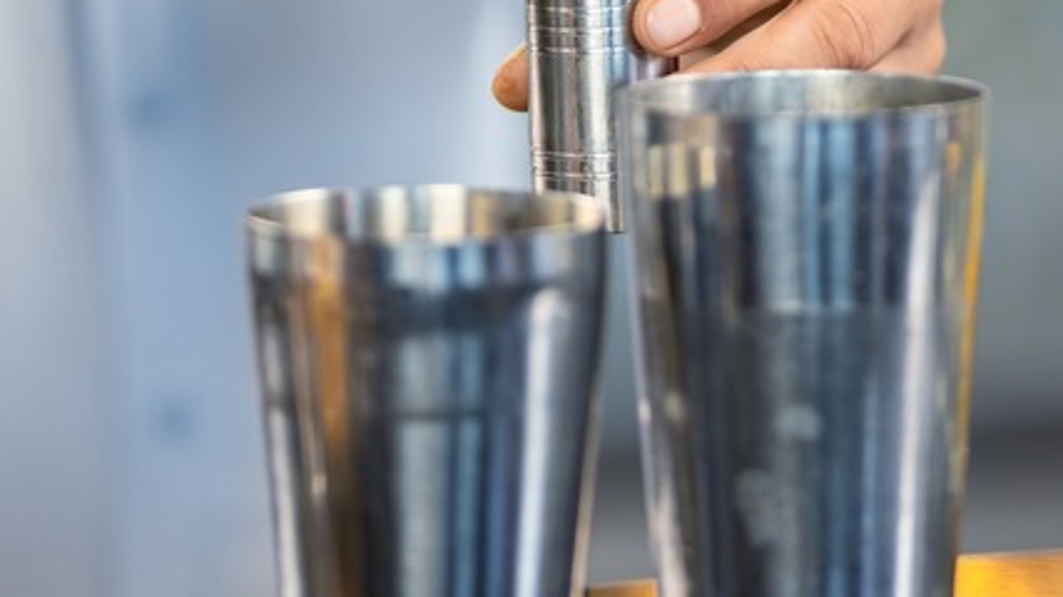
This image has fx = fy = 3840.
Operator: How far from the camera would you say the stainless steel jigger at (588, 46) is? Reply in plain English.
Robot: 1.077m or so.
Operator: How far off is the metal rim of shaker at (531, 227) from whoever took this picture? Reply in plain English.
Robot: Approximately 0.930m.
Operator: How far is the stainless steel jigger at (588, 46) from the metal rim of shaker at (531, 227)? Reply in plain English.
Robot: It comes to 0.154m.
Operator: Estimate the distance between the camera and the spot at (688, 294). Reply in plain English.
Robot: Depth: 0.925m.
Operator: distance from camera to the spot at (725, 379)? Reply in plain English.
Robot: Close to 0.925m.
Operator: For this image, determine the depth of the spot at (733, 167). Reply in plain English.
Robot: Estimated at 0.911m.
Operator: Compute the norm of the vector from the spot at (733, 167) to the spot at (688, 294). Reply in plain English.
Robot: I'd say 0.036m.
